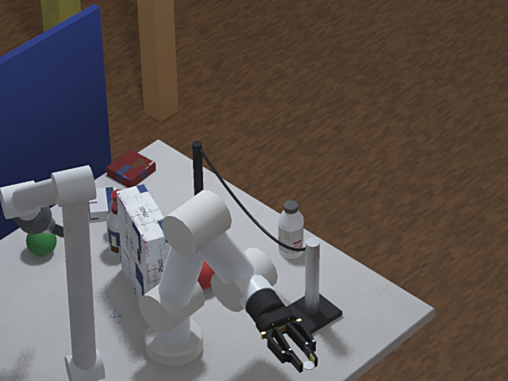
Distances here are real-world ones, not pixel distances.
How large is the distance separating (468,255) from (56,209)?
127.0 centimetres

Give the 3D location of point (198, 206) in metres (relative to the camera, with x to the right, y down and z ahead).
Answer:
(-0.106, 0.031, 3.531)

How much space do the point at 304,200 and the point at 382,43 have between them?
0.771 meters

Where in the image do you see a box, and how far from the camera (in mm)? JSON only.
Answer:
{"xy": [140, 239], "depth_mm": 3793}

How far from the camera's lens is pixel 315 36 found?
5.702m

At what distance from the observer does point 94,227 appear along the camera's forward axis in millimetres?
4134

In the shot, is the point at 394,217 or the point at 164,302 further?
the point at 394,217

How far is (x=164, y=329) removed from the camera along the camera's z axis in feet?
12.280

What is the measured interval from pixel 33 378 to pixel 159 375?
0.254m

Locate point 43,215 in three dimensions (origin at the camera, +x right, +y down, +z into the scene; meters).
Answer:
(-0.409, 0.048, 3.629)

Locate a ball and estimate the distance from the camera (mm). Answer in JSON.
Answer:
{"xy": [41, 244], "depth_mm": 4019}

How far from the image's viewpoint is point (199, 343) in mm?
3810

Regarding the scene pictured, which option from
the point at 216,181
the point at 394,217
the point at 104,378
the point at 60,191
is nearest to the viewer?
the point at 60,191

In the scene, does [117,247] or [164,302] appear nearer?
[164,302]

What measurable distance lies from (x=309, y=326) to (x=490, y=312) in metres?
1.032

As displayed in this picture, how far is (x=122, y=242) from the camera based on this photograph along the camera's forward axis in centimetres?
395.4

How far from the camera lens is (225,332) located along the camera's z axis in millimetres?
3878

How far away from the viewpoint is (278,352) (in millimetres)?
3558

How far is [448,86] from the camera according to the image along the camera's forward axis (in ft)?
18.065
